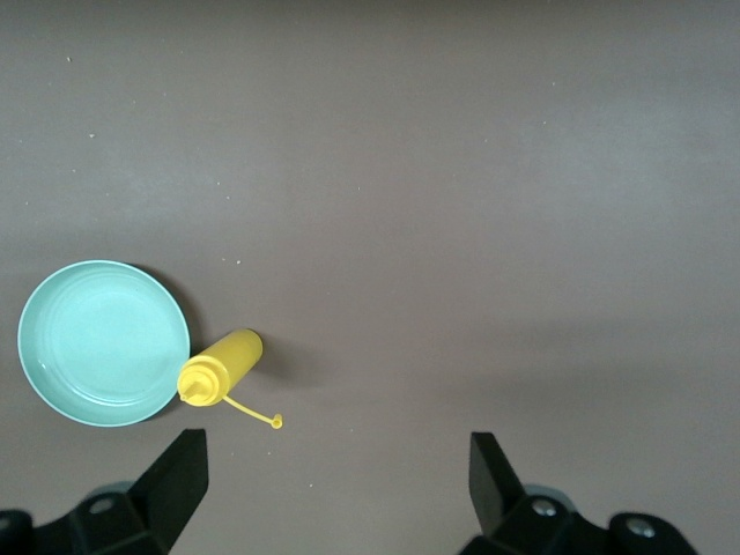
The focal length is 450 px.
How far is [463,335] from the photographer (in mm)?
548

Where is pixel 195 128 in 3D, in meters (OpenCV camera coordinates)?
(-0.207, -0.176, 0.520)

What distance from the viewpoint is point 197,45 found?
51.1 centimetres

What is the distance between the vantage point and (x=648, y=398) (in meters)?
0.560

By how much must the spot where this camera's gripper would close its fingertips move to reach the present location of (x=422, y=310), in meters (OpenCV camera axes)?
(0.071, -0.022, 0.381)

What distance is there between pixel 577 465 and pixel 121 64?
2.418 ft

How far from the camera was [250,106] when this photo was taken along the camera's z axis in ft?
1.700

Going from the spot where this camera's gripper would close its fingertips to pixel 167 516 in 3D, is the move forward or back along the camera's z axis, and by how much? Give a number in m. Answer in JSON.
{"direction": "back", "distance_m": 0.044}

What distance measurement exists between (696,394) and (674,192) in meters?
0.257

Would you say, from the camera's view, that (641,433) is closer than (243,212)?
No

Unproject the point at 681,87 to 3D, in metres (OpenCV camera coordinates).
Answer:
(0.366, -0.228, 0.525)

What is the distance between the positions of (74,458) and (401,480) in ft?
1.355

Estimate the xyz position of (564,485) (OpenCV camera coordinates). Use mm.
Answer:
(246, 264, 570)

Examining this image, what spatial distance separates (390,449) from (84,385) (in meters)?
0.383

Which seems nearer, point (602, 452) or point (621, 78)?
point (621, 78)

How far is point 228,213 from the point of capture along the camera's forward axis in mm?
530

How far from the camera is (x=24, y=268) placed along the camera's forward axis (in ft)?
1.749

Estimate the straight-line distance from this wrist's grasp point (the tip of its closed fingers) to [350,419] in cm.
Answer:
40.9

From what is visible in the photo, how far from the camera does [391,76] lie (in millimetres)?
518

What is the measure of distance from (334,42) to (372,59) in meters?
0.048

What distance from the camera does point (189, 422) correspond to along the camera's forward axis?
1.820 feet

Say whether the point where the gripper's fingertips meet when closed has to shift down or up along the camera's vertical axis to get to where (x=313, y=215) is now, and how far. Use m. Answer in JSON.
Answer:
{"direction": "up", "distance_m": 0.135}

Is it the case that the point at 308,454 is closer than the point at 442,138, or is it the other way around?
the point at 442,138

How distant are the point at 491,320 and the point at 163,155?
17.27 inches

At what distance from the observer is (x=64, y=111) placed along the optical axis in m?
0.516
